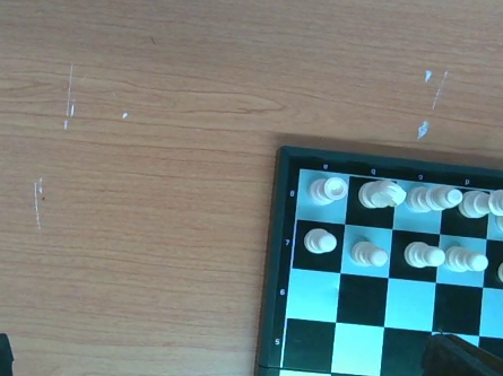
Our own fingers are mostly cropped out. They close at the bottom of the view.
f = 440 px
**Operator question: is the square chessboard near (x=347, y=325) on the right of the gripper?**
Yes

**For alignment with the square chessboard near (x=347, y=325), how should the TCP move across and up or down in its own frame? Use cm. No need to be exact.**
8 centimeters to the right, then 12 centimeters down

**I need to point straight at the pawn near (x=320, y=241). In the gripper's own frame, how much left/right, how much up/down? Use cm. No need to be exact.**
6 centimeters to the right, then 6 centimeters down

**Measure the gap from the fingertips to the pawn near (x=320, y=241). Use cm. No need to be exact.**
18 centimeters

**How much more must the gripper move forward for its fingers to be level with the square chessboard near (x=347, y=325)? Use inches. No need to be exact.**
6 inches

